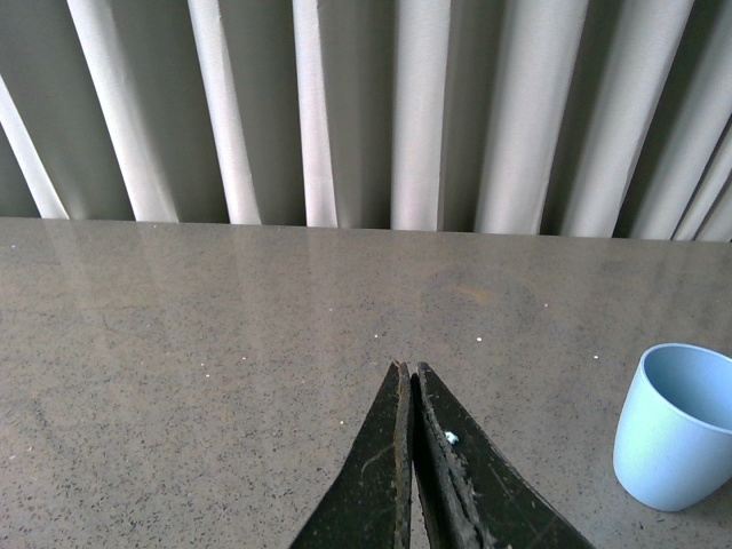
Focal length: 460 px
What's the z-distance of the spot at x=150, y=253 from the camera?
about 25.1 in
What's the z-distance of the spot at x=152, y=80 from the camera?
about 23.0 in
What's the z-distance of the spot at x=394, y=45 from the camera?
about 22.3 in
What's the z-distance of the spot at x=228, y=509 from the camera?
about 12.5 in
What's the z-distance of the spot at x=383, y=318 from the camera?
about 20.1 in
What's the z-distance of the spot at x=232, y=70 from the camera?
about 21.9 in
